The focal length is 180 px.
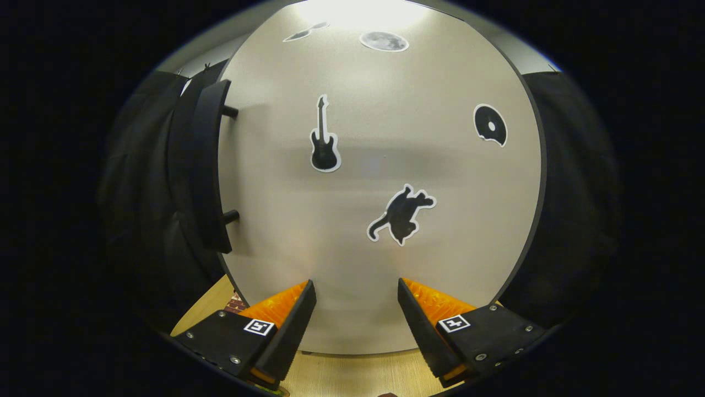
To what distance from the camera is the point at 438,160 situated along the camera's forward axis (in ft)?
0.429

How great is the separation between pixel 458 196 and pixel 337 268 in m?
0.135

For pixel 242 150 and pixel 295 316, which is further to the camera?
pixel 242 150

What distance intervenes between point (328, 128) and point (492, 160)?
15.9 centimetres

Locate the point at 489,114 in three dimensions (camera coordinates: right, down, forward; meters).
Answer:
(0.140, -0.102, 0.118)

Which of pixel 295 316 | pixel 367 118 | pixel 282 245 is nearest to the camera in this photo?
pixel 295 316

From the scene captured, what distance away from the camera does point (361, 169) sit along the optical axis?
133 mm

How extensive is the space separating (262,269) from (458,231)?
20.4 cm

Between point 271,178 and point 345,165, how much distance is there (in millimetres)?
62

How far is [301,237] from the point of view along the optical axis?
0.483 ft

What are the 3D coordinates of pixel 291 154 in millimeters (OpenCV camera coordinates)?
(-50, -44, 129)

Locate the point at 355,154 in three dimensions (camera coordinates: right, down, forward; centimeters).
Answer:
(0.1, -4.1, 13.0)

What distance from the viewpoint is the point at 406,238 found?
0.148 meters

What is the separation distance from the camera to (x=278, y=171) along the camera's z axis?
133 mm

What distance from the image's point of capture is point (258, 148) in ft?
0.416

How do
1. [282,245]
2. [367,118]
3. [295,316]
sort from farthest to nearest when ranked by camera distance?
1. [282,245]
2. [367,118]
3. [295,316]

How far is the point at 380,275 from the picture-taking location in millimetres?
158

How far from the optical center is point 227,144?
125mm

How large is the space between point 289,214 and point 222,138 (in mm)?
109

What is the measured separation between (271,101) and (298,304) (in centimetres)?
18.7

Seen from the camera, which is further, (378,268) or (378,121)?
(378,268)

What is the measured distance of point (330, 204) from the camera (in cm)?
14.0

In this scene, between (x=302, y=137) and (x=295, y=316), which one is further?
(x=302, y=137)
